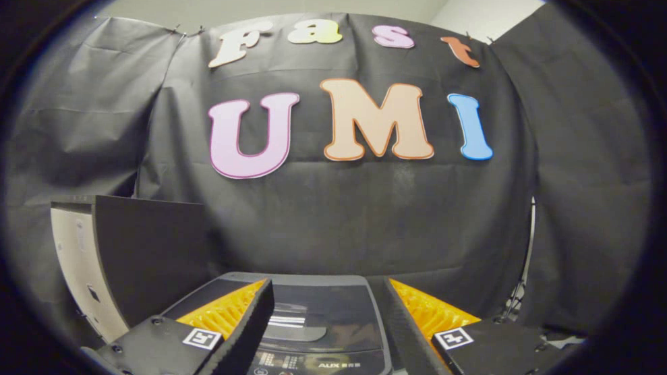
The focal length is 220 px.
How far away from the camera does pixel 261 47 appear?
50.4cm

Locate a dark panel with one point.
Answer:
(151, 254)

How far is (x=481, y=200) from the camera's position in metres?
0.435

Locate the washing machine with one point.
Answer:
(320, 351)

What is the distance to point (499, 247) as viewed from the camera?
1.375ft

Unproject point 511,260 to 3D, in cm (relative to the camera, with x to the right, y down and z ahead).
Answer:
(46.3, 20.9, 40.3)

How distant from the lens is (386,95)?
0.474 m

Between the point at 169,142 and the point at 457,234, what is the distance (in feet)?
2.513

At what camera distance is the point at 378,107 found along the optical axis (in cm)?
47.1

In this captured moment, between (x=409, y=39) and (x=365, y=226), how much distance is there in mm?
636

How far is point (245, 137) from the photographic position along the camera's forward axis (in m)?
0.477

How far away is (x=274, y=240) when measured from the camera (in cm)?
45.1

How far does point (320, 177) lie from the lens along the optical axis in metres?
0.460

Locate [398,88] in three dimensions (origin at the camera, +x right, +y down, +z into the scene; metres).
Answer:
(0.157, -0.279, 0.475)

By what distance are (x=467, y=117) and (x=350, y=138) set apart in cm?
31.3

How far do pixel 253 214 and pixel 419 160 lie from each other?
38.7 centimetres
